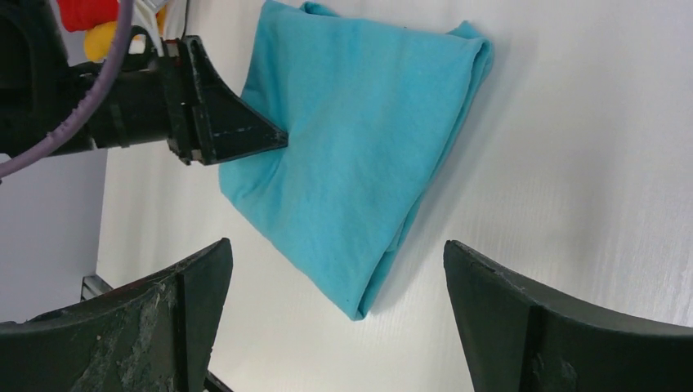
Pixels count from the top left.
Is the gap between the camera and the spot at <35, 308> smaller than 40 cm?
no
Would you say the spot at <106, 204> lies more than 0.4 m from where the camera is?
yes
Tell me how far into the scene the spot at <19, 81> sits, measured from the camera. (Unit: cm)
That's 21.1 cm.
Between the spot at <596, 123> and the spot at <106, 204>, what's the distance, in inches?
Looks like 30.9 in.
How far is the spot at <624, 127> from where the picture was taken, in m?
It's about 0.191 m away.
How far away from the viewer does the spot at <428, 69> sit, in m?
Approximately 0.240 m.
